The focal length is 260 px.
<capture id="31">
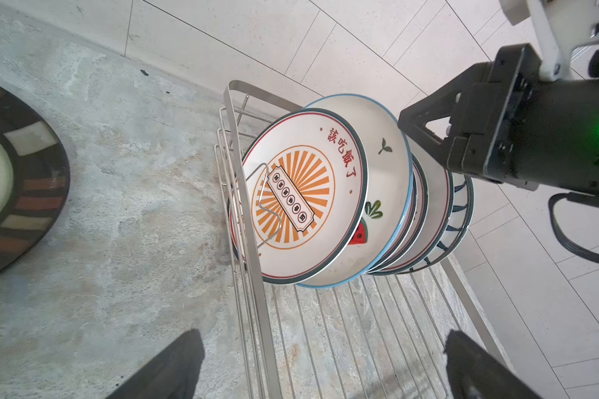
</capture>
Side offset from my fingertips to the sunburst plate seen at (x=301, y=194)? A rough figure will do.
For the fingers to line up with the sunburst plate seen at (x=301, y=194), the hand should shift 2 centimeters to the left.
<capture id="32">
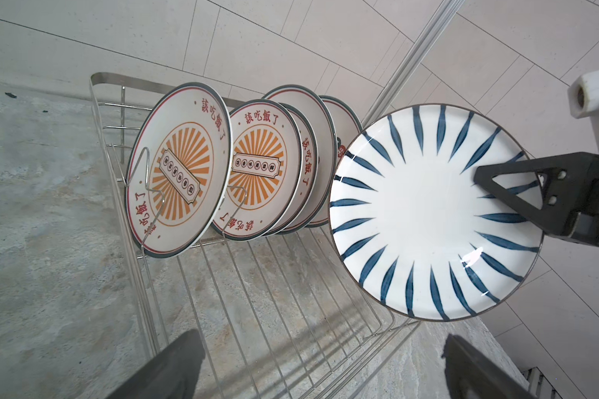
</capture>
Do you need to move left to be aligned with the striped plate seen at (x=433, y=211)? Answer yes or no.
No.
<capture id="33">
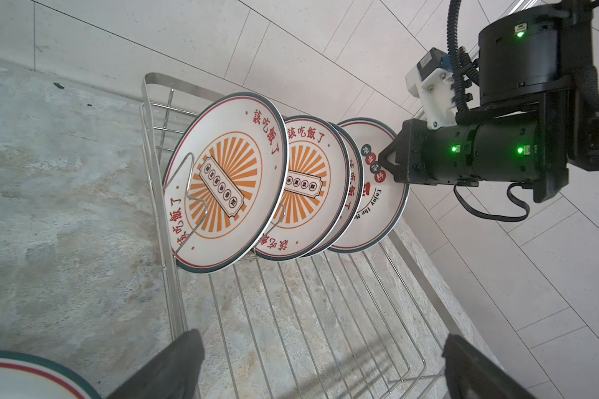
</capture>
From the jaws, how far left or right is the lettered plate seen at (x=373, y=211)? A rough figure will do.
The lateral move that lines the hand up with the lettered plate seen at (x=373, y=211) is 8 centimeters to the right.
